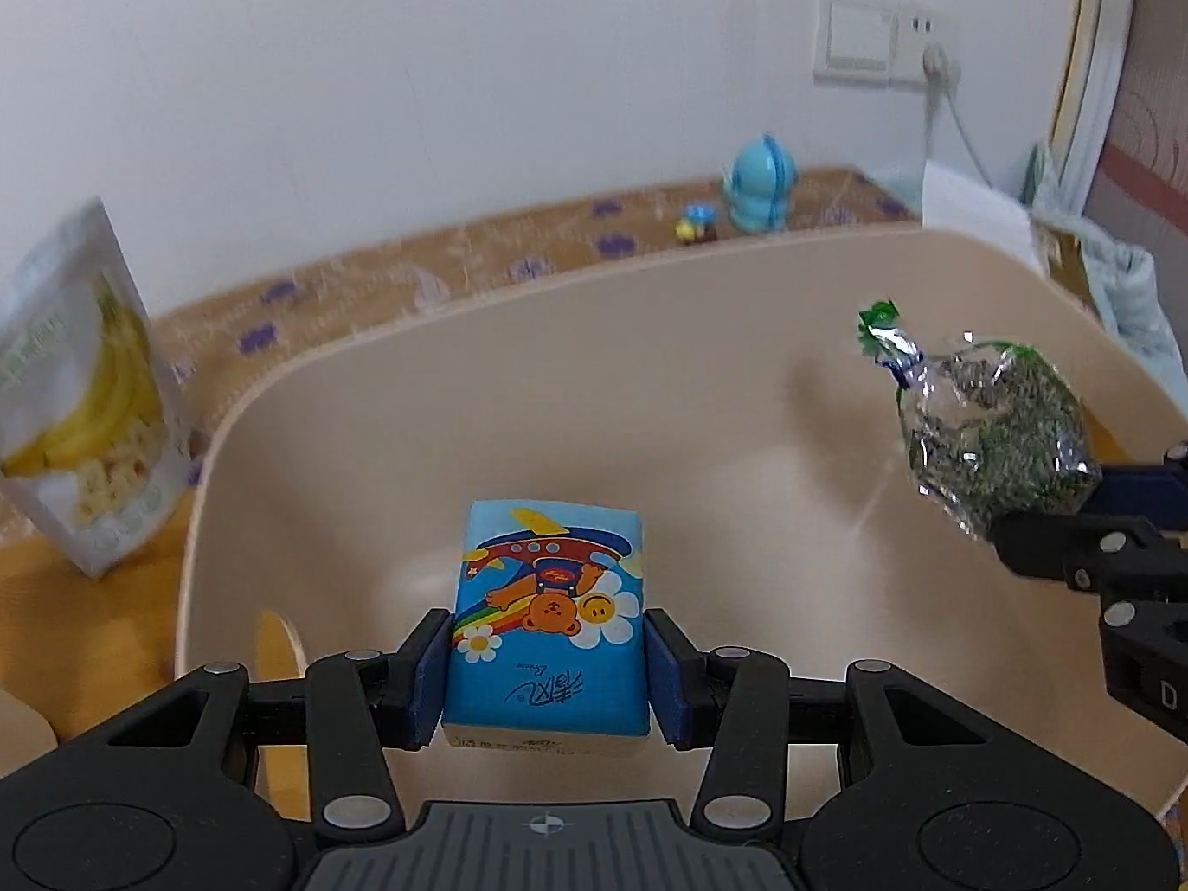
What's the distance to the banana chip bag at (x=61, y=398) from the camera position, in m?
~0.228 metres

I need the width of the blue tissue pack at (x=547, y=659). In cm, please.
~4.0 centimetres

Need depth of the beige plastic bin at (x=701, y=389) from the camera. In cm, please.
~24.1 centimetres

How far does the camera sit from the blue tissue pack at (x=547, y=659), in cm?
~12.8 centimetres

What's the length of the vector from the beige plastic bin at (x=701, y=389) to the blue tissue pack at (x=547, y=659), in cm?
~14.5 centimetres

